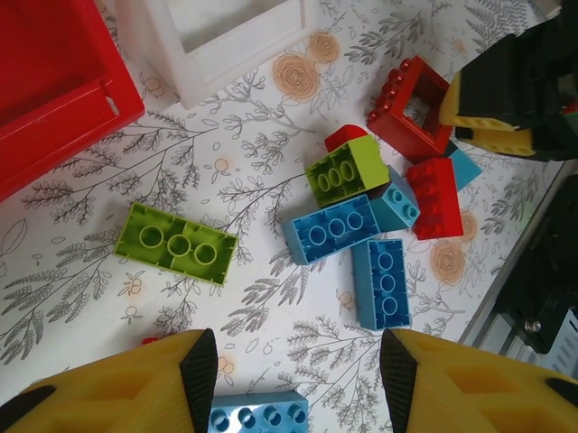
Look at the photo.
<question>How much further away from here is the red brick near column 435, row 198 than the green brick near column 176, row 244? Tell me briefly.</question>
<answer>My estimate is 7.0 cm.</answer>
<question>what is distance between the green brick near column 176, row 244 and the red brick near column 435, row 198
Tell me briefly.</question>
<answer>Approximately 19.7 cm.</answer>
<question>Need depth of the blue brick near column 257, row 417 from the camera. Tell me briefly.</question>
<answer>Looks like 20.6 cm.</answer>
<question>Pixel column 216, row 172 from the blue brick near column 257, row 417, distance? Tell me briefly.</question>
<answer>My estimate is 15.6 cm.</answer>
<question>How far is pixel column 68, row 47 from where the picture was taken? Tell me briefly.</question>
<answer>Close to 18.9 cm.</answer>
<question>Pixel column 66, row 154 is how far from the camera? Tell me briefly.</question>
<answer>It's roughly 18.1 cm from the lens.</answer>
